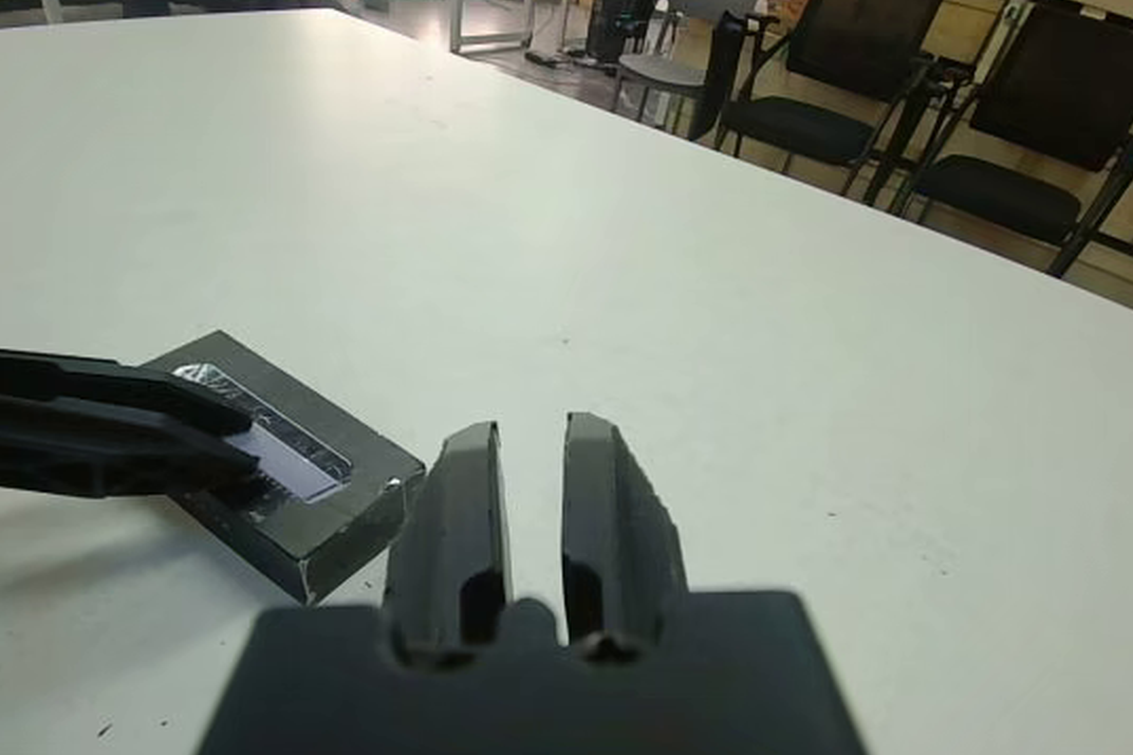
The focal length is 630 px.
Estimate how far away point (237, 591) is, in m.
0.198
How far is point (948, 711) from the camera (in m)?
0.203
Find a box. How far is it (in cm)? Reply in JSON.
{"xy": [324, 508], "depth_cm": 19.8}
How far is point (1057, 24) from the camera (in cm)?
183.3
